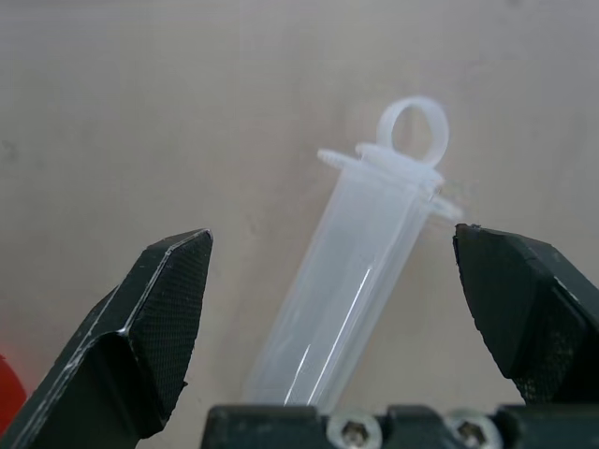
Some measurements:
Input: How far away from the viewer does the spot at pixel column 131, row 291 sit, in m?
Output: Depth: 0.066 metres.
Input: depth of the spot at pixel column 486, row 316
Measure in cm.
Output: 8.2 centimetres from the camera.
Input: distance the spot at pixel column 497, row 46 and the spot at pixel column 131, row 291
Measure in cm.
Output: approx 15.6 centimetres
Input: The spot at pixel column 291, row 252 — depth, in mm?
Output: Maybe 147 millimetres.
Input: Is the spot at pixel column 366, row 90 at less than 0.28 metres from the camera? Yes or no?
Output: yes
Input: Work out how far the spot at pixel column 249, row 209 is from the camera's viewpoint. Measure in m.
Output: Approximately 0.151 metres.
